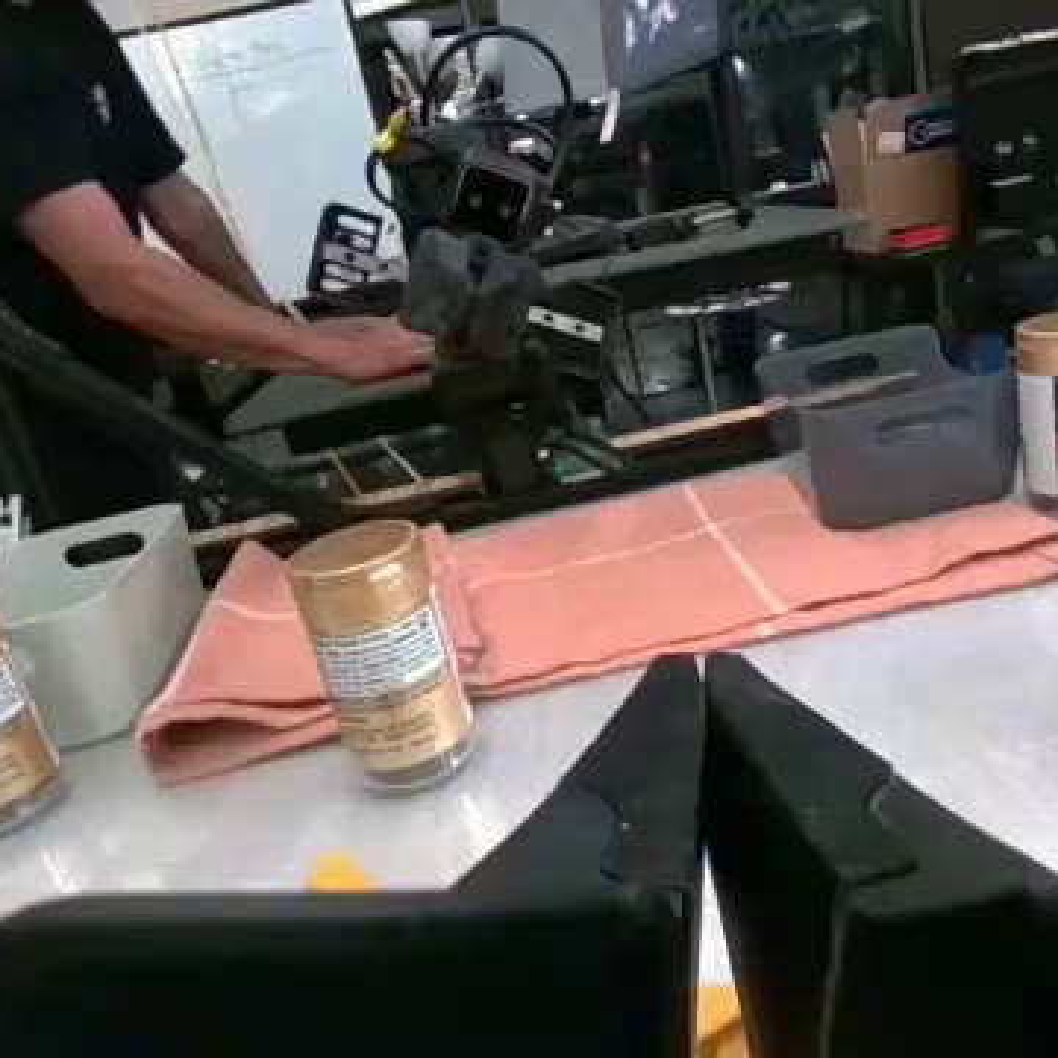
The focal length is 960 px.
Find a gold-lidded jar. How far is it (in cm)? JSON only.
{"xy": [360, 574], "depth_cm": 39.0}
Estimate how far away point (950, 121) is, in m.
1.060
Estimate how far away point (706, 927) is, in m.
0.318
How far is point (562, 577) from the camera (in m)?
0.618
